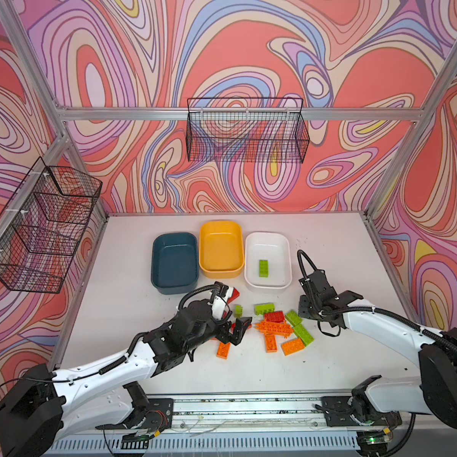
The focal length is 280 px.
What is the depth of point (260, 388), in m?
0.798
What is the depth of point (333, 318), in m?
0.638
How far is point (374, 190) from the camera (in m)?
1.217
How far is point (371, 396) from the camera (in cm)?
63.2
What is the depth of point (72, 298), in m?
1.028
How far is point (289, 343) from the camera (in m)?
0.861
